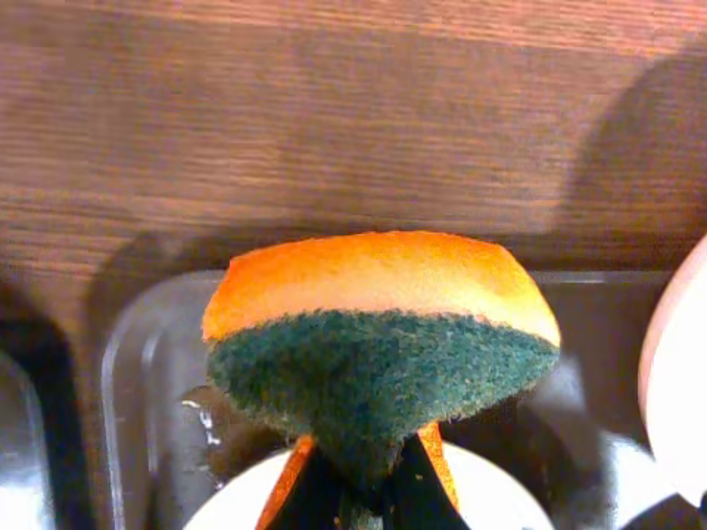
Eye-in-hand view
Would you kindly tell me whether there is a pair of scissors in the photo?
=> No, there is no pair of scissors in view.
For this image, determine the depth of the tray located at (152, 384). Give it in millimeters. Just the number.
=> 210
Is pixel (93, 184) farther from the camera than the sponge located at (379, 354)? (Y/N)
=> Y
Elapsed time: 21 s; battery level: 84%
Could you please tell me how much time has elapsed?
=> The elapsed time is 21 seconds.
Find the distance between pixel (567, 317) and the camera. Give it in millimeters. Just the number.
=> 214
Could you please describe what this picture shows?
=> A gripper with orange fingers holds a two-tone sponge above a dark tray with a white, round-edged item in it, on a brown wood-grain surface.
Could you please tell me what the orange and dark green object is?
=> A sponge
